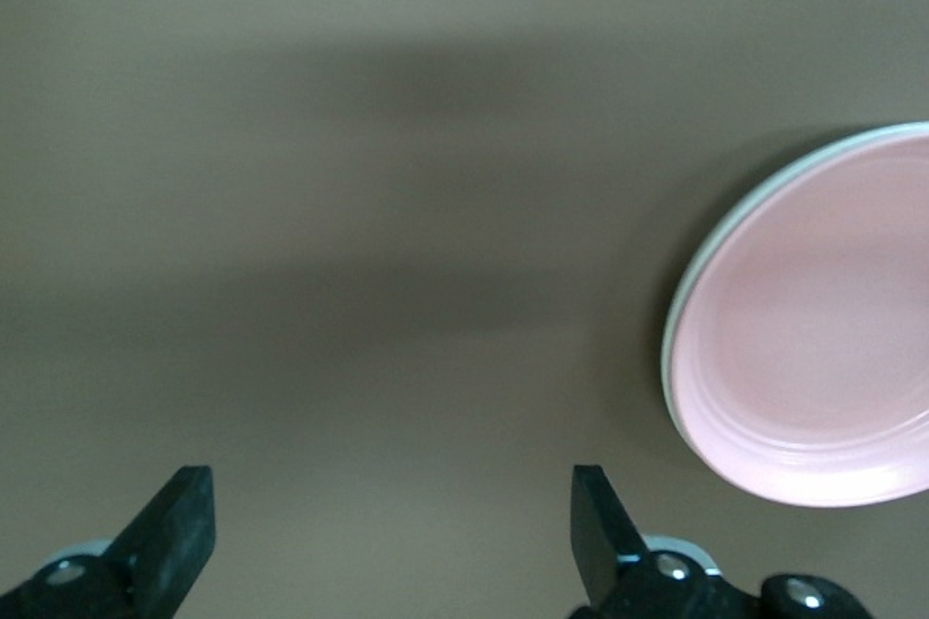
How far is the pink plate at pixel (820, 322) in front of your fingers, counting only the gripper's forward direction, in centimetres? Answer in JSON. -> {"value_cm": 14}
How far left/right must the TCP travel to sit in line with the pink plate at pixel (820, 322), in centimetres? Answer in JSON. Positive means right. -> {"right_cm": 20}
